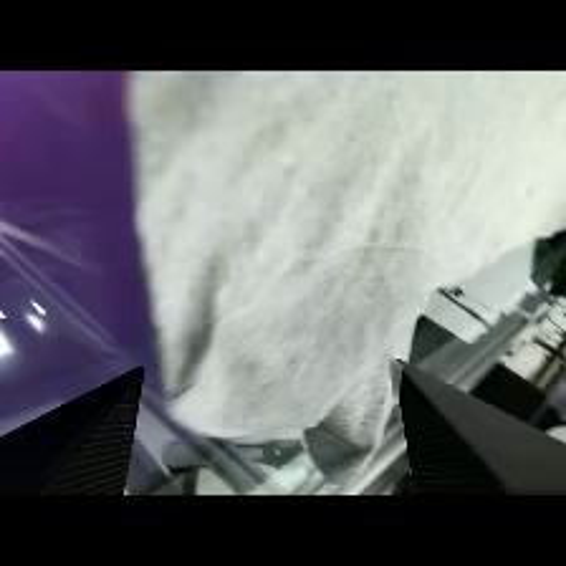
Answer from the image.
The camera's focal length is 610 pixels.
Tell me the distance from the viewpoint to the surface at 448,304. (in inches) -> 20.0 inches
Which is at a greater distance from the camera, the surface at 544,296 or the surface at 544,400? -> the surface at 544,296
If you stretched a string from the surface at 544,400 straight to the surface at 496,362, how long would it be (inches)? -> 2.6 inches
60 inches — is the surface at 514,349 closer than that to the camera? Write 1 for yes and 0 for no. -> 1
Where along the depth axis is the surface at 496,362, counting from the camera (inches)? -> 27.7 inches
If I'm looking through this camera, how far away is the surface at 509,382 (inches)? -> 26.9 inches
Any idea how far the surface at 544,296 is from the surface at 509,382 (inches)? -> 6.0 inches
